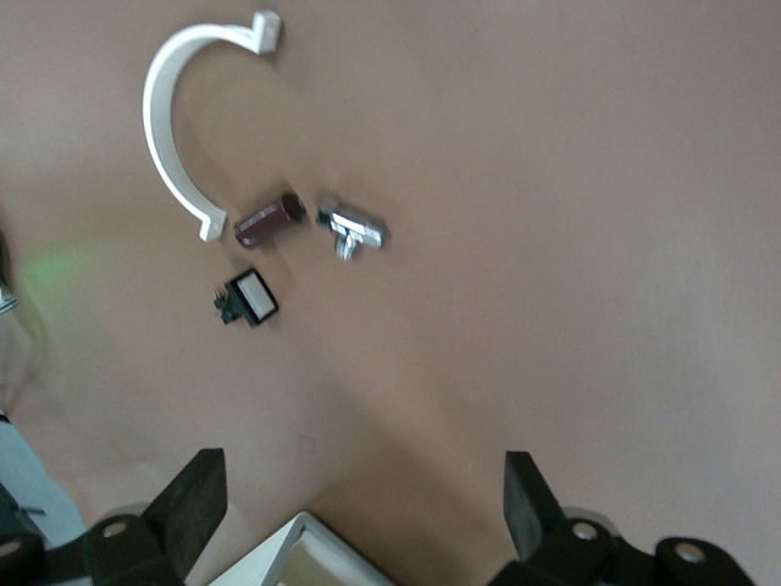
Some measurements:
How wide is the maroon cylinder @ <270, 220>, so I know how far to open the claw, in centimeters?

2.6 cm

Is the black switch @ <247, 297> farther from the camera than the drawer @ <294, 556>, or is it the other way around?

the drawer

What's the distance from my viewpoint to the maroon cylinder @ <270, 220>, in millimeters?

404 mm

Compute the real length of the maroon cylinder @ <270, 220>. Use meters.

0.067 m

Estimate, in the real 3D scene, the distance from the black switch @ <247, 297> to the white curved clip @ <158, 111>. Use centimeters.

17.8 cm

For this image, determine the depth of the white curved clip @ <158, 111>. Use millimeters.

408 mm

